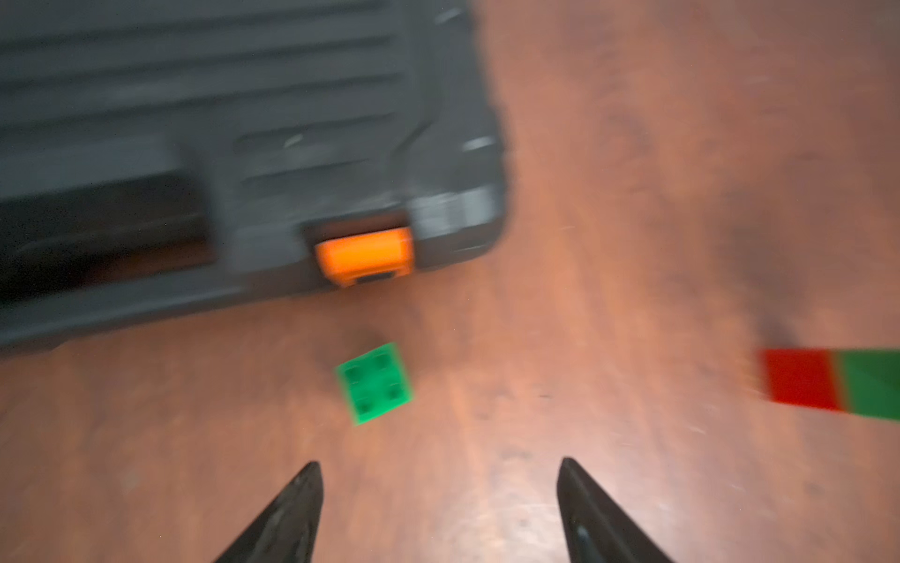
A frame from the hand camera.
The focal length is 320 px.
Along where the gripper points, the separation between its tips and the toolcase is 7.9 cm.
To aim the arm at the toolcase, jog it 8.0 cm left and 8.7 cm up.
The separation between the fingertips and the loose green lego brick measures 8.6 cm.
